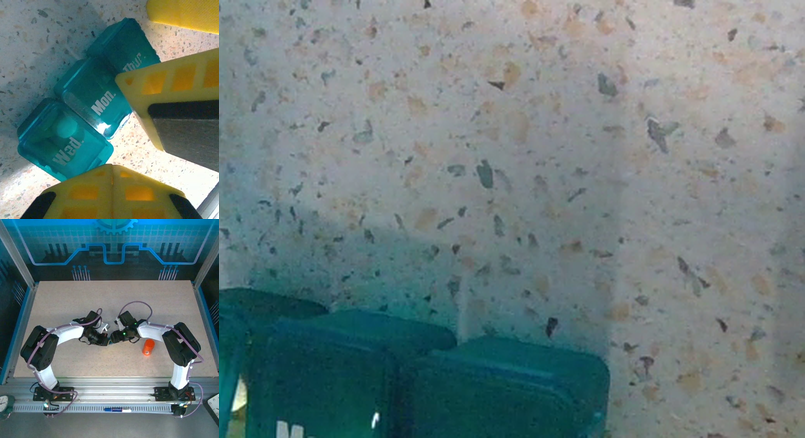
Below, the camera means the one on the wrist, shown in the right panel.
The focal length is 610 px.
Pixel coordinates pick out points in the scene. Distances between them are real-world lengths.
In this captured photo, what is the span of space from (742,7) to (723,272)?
0.136ft

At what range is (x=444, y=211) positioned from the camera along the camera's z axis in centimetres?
11.4

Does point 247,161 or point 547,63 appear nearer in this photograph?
point 547,63

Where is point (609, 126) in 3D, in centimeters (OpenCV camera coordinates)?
(1.6, -1.5, 10.1)

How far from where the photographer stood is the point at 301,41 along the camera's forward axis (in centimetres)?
12.6

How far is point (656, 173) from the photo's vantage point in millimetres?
98

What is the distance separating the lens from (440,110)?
11.4 centimetres

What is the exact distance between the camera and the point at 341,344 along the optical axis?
0.10 meters

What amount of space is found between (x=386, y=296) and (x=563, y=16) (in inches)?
2.43

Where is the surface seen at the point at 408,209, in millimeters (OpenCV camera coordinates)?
(-19, -2, 117)

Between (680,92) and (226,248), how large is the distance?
0.10 m

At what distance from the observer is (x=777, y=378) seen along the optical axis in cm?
9.1

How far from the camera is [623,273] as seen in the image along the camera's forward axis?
10.1 cm

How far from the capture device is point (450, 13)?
11.3cm

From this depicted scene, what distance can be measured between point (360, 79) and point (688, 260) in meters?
0.07

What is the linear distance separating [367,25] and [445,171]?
33 mm

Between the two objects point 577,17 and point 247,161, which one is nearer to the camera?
point 577,17

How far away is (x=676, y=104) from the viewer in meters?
0.10

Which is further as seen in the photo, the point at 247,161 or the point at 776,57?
the point at 247,161

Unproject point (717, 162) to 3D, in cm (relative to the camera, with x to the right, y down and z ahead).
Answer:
(3.3, -0.9, 9.4)
